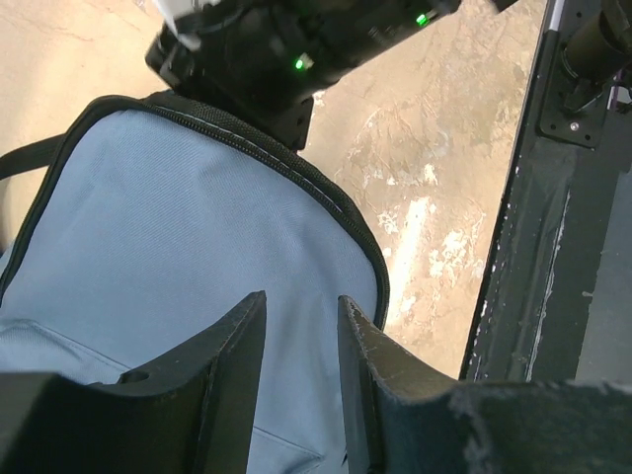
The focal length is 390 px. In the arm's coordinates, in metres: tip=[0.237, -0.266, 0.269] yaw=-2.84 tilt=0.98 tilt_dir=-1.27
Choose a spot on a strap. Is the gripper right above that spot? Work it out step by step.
Strap: pixel (36, 155)
Going straight down, the gripper lands at: (305, 300)
Gap right in the image ≈ -0.283 m
Gap up in the image ≈ 0.145 m
Image right, in the arm's axes = (cos(yaw), sin(yaw)) = (cos(-2.84), sin(-2.84)) = (-0.955, -0.297)
Image up, in the arm's axes = (-sin(yaw), cos(yaw)) = (0.297, -0.955)
Move = gap right × image right + gap up × image up = -0.283 × (-0.955, -0.297) + 0.145 × (0.297, -0.955) = (0.313, -0.054) m
Goal = tip + move = (0.237, -0.266) + (0.313, -0.054) = (0.550, -0.320) m
Distance to move = √(0.313² + (-0.054)²) = 0.318 m
Lined up (within 0.02 m)? 0.318 ≥ 0.02, so no
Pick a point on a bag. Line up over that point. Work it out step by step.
Bag: pixel (172, 211)
Going straight down, the gripper lands at: (305, 300)
Gap right in the image ≈ -0.069 m
Gap up in the image ≈ 0.047 m
Image right, in the arm's axes = (cos(yaw), sin(yaw)) = (cos(-2.84), sin(-2.84)) = (-0.955, -0.297)
Image up, in the arm's axes = (-sin(yaw), cos(yaw)) = (0.297, -0.955)
Move = gap right × image right + gap up × image up = -0.069 × (-0.955, -0.297) + 0.047 × (0.297, -0.955) = (0.080, -0.024) m
Goal = tip + move = (0.237, -0.266) + (0.080, -0.024) = (0.317, -0.290) m
Distance to move = √(0.080² + (-0.024)²) = 0.084 m
Lined up to begin with (within 0.02 m)? 0.084 ≥ 0.02, so no
